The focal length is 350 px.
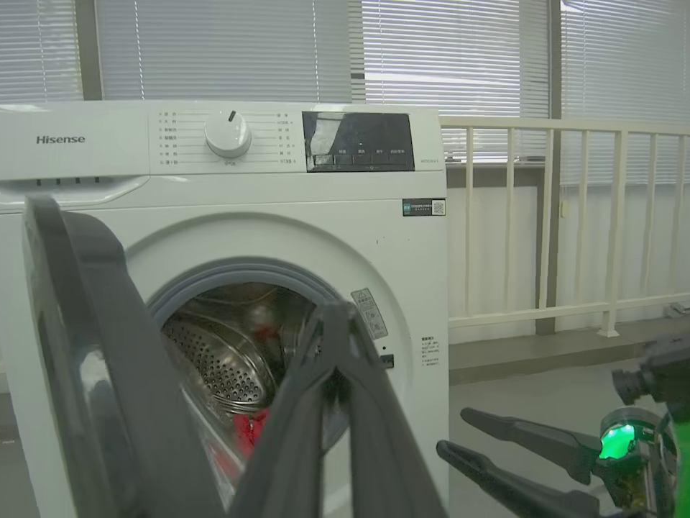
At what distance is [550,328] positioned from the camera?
1819mm

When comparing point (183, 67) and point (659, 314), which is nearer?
point (183, 67)

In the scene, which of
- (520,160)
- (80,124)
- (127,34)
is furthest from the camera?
(520,160)

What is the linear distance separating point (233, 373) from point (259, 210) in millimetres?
547

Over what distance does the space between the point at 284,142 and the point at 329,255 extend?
0.530 ft

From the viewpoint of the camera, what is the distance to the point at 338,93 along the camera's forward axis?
5.205ft

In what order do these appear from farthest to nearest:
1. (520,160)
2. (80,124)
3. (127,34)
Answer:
(520,160) > (127,34) > (80,124)

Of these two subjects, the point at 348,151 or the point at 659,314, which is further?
the point at 659,314

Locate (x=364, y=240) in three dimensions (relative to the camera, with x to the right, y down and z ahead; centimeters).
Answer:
(2.7, -2.4, 49.0)

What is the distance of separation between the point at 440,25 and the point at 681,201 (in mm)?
1603

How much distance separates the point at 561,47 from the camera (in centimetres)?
174.1

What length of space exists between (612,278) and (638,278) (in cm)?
23.8

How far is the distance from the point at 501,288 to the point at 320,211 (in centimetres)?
153.5

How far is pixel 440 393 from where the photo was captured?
0.529 meters

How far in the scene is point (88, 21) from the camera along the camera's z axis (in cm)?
135.4

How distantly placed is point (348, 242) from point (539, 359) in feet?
4.688

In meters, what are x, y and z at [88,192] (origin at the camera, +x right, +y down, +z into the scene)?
(-0.312, -0.081, 0.426)

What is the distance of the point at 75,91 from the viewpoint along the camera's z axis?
1360 mm

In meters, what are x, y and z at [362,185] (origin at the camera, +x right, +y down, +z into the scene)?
(0.024, -0.099, 0.486)

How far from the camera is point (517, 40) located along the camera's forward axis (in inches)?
67.00

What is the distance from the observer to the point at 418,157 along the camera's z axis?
50.1 cm

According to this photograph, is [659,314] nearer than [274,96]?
No

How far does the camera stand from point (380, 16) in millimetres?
1581
